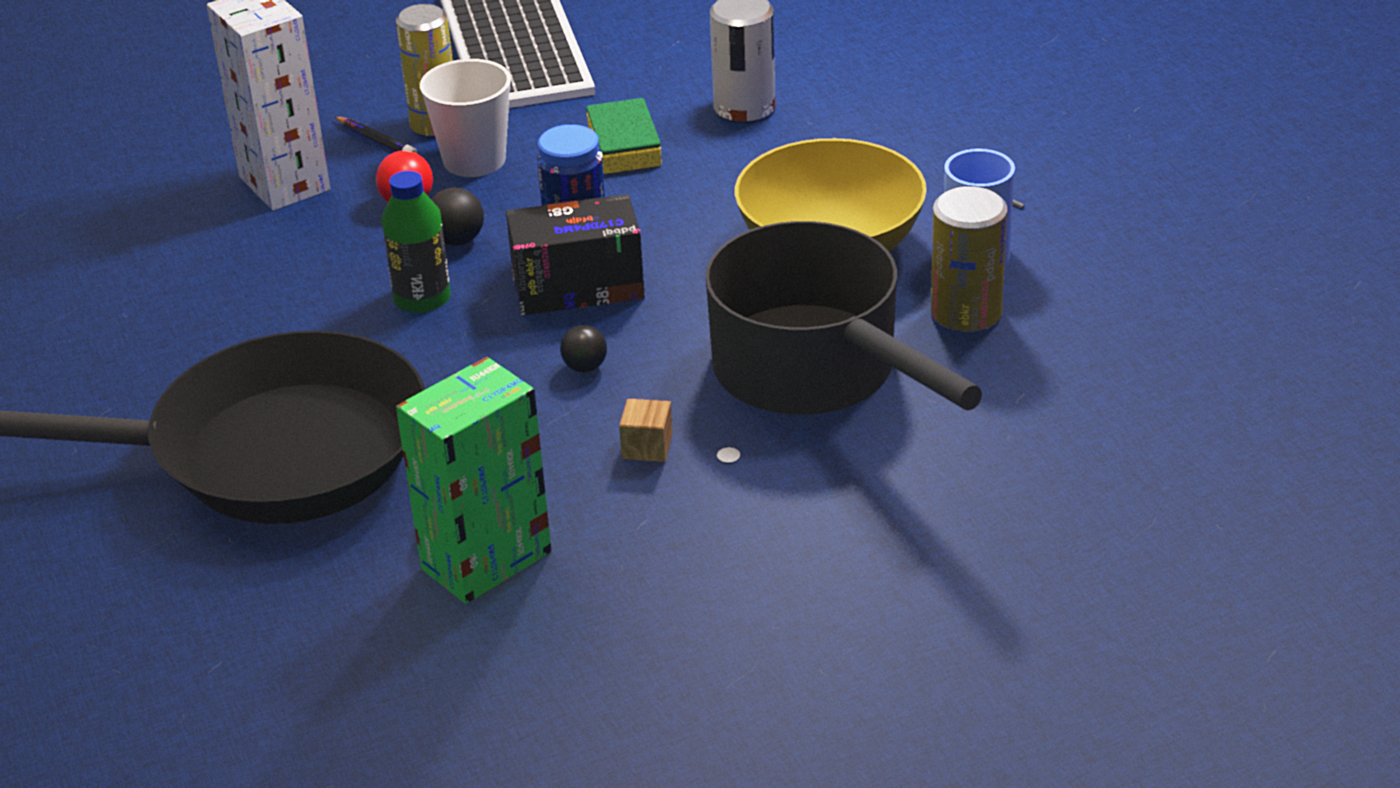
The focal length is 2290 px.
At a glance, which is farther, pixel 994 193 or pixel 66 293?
pixel 66 293

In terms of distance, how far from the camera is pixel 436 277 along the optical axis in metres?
2.15

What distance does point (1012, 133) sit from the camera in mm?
2383

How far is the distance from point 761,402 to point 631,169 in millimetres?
424

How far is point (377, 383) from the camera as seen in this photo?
2.06m

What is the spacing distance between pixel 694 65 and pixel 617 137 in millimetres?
213

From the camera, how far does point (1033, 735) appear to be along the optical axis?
170.4cm

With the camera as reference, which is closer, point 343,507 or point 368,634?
point 368,634

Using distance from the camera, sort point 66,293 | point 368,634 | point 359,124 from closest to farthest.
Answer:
point 368,634 → point 66,293 → point 359,124

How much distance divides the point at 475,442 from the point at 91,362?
21.17 inches

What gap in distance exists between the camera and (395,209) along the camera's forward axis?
2.11 metres

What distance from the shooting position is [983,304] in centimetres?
208.7

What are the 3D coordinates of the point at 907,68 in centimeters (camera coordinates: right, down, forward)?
(22.7, -35.6, 249.9)

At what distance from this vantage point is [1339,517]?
188.5cm

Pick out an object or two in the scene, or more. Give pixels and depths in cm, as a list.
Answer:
- cube (646, 430): 195.7 cm
- bowl (834, 188): 226.9 cm

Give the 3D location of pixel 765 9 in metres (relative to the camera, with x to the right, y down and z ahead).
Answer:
(0.068, -0.398, 2.364)

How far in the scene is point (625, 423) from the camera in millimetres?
1960

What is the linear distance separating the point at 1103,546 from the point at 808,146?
582 mm
